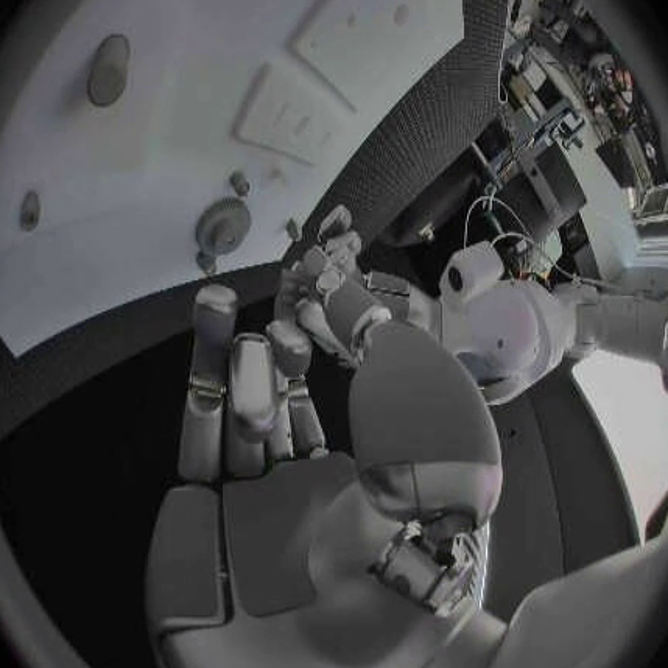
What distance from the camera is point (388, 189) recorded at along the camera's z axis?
405 millimetres

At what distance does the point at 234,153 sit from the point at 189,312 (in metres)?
0.22

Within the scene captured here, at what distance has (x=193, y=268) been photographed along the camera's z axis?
0.21 m

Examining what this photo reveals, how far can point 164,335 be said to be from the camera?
0.861ft

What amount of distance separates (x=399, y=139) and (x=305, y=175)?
6.72 inches

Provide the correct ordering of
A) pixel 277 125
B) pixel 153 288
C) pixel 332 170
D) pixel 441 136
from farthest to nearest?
pixel 441 136
pixel 332 170
pixel 153 288
pixel 277 125

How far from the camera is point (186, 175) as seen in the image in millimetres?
118

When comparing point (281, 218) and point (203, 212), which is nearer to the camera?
point (203, 212)

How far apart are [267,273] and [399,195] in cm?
36.4

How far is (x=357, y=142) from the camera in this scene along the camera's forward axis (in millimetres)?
221

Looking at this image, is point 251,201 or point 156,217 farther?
point 251,201

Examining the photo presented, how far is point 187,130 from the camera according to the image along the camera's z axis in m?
0.09

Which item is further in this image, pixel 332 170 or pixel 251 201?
pixel 332 170

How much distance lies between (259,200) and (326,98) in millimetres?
110

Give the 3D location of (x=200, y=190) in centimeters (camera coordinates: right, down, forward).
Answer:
(-11.3, -9.8, 13.9)

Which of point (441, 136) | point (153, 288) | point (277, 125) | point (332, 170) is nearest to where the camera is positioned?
point (277, 125)

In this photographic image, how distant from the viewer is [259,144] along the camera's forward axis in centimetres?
13.8

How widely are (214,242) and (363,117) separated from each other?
0.642 ft

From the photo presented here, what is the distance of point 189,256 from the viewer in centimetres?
18.9

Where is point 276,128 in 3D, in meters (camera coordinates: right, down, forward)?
(-0.046, -0.135, 0.135)

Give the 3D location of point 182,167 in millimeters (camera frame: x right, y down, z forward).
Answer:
(-111, -99, 111)

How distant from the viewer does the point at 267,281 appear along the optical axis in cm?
40.3

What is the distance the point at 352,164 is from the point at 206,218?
0.674ft
